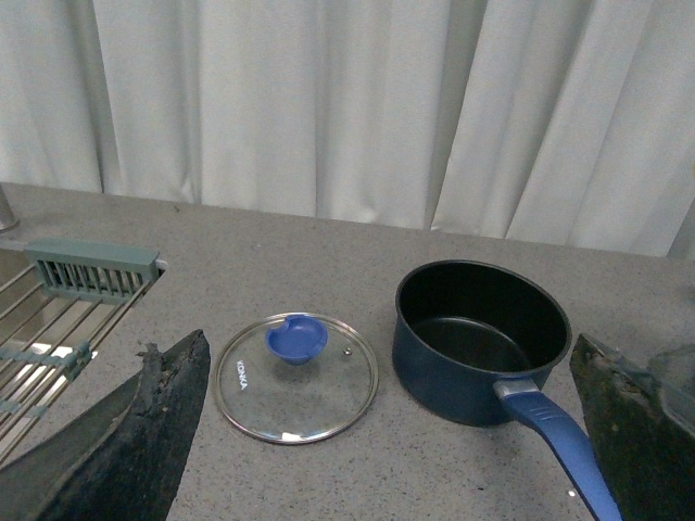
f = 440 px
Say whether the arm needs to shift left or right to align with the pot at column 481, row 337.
Right
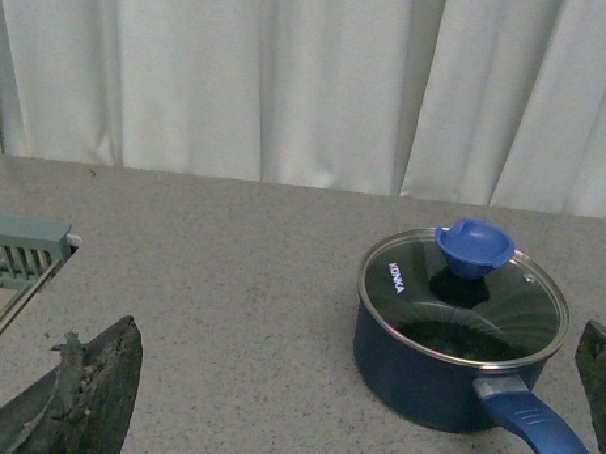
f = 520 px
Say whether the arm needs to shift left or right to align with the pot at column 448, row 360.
Right
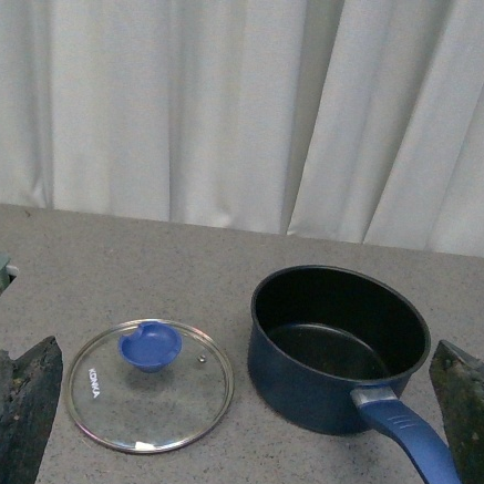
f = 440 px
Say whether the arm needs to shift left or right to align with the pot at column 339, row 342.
Right
